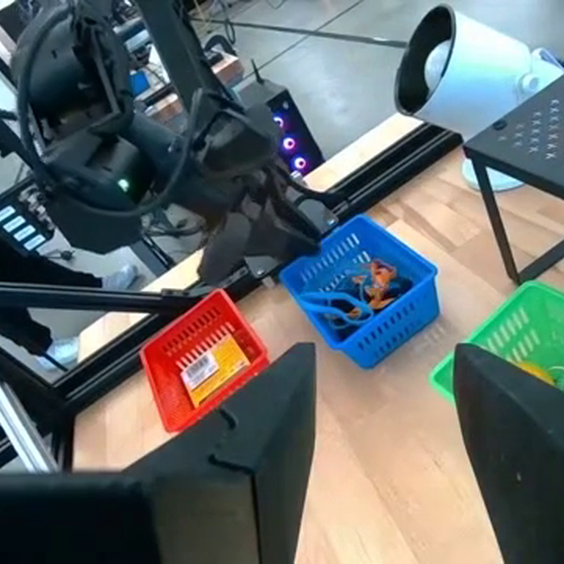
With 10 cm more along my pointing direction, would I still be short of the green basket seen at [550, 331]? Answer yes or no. yes
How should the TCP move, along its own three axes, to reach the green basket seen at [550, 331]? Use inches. right by 5.9 in, down by 4.8 in and forward by 10.2 in
